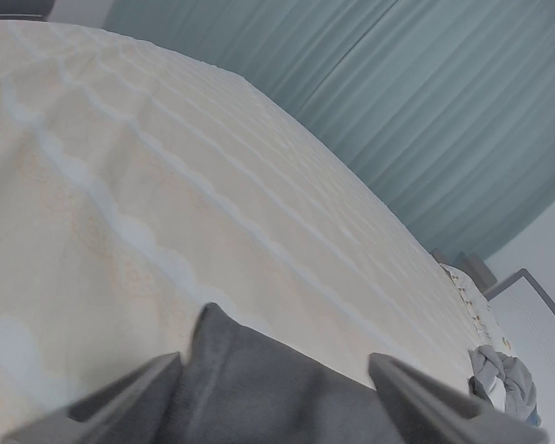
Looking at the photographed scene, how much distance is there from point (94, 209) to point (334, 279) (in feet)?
0.65

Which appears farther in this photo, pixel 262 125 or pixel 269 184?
pixel 262 125

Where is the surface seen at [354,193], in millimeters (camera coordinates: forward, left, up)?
(621, -210, 80)

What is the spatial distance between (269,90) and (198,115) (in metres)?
1.18

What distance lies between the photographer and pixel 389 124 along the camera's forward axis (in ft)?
4.01

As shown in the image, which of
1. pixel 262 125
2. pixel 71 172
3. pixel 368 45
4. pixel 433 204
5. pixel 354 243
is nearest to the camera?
pixel 71 172

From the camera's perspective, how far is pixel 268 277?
154mm

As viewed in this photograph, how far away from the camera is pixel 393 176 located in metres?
1.34

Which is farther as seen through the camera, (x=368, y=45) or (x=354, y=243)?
(x=368, y=45)

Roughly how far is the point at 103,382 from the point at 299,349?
105mm

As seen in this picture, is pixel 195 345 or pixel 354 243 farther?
pixel 354 243

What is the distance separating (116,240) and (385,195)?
1.51m

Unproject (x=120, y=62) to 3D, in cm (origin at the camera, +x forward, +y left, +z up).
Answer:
(25.5, 22.0, 23.5)

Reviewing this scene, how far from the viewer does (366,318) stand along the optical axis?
20.3cm

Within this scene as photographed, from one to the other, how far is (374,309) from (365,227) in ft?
0.79

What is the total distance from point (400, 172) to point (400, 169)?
0.046 ft

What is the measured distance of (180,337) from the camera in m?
0.09

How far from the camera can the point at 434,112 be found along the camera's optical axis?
3.717ft

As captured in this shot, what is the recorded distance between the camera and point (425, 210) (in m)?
1.39

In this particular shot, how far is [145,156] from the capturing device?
0.15 metres

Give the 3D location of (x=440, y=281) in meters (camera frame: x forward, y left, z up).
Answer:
(0.758, -0.631, -0.214)

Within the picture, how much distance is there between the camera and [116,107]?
0.17 m

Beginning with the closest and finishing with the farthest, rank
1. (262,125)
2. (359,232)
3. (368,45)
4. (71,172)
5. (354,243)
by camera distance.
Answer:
(71,172), (354,243), (359,232), (262,125), (368,45)
